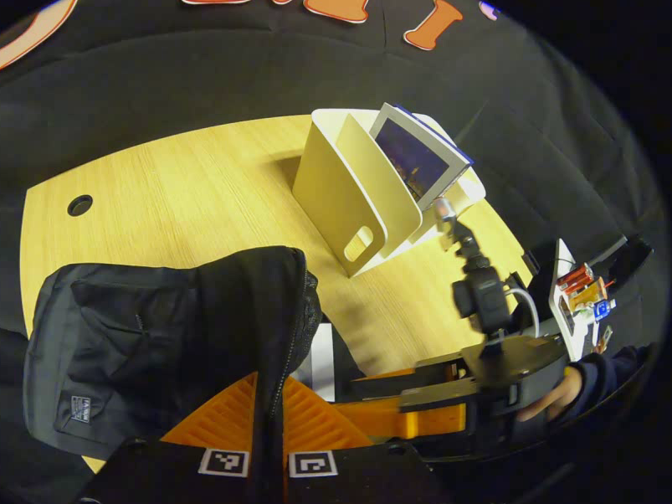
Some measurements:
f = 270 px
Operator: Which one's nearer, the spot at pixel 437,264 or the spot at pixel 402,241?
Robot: Checking the spot at pixel 437,264 against the spot at pixel 402,241, the one with less depth is the spot at pixel 402,241.
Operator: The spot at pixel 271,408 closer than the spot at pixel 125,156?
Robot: yes
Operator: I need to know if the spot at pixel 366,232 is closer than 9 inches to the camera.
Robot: no
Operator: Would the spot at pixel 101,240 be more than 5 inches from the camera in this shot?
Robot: yes
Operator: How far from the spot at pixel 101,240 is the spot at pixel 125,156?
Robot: The actual distance between the spot at pixel 125,156 and the spot at pixel 101,240 is close to 10.7 inches.
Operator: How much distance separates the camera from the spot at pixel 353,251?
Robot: Looking through the camera, the spot at pixel 353,251 is about 18.5 inches away.
